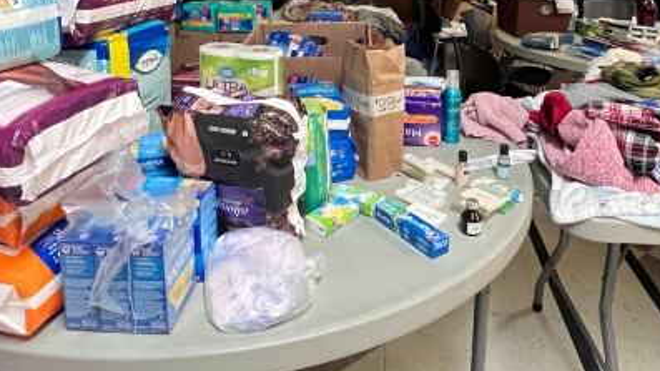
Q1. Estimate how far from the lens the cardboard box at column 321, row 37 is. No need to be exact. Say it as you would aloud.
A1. Six feet

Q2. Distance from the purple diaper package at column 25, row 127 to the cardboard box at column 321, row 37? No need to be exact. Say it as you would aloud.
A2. Three feet

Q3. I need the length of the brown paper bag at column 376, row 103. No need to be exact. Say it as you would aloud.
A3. One foot

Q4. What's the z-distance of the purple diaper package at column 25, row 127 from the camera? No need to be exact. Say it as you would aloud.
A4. Three feet

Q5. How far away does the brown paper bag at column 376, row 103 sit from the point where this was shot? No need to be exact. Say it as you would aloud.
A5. Five feet

